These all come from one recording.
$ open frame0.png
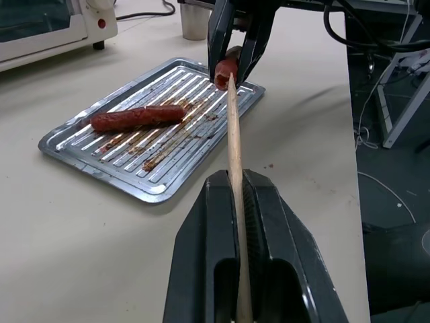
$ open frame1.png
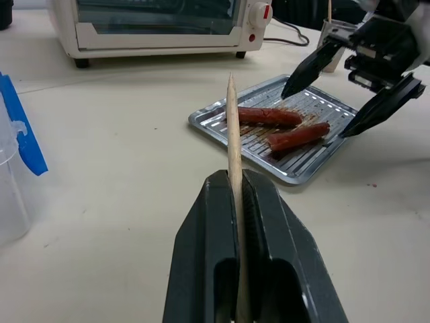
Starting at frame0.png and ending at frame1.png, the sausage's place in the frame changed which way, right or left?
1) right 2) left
1)
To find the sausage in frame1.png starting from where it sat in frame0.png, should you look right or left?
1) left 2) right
2)
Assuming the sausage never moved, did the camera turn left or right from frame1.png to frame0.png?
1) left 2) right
2)
